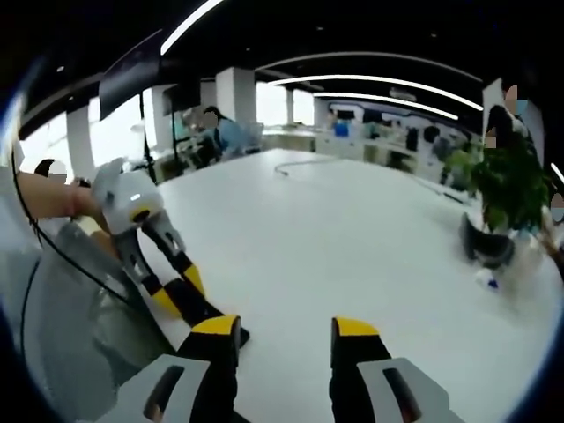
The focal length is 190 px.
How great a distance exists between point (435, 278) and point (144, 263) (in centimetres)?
44.9

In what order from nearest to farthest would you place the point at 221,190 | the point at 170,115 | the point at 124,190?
the point at 124,190 < the point at 221,190 < the point at 170,115

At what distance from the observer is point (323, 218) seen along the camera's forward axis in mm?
421

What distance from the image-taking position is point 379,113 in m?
3.718

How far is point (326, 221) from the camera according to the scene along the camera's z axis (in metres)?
0.409

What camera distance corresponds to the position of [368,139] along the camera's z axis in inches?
109.59

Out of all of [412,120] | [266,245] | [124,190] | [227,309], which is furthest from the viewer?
[412,120]

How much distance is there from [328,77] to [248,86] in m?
2.038

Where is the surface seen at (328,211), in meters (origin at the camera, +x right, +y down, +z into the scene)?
(0.110, -0.035, 0.446)

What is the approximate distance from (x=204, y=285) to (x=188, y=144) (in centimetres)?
225.3

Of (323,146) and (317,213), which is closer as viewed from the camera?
(317,213)

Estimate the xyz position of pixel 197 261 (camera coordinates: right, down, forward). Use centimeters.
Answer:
(-15.0, 6.1, 30.0)

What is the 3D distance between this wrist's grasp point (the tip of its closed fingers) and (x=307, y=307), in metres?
0.111

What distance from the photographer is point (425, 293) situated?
219 mm

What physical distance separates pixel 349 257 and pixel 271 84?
5084 millimetres

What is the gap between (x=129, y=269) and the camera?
0.541 feet

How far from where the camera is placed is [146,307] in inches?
7.98

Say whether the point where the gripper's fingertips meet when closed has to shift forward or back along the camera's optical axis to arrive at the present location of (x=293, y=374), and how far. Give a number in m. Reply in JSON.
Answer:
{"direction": "forward", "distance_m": 0.022}

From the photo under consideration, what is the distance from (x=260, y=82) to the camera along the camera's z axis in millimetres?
3591

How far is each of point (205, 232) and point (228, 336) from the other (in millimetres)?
335

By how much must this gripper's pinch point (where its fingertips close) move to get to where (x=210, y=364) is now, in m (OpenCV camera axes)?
(-0.040, -0.002, -0.074)

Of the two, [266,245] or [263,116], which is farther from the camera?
[263,116]

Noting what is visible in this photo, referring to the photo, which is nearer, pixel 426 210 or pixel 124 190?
pixel 124 190

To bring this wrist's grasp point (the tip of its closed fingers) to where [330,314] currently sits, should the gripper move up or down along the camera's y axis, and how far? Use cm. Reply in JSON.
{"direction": "down", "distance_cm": 5.6}

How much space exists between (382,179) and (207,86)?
4.192 metres

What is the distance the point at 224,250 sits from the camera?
1.071 feet

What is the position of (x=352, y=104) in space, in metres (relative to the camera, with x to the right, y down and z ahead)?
(1.878, -3.340, 4.052)
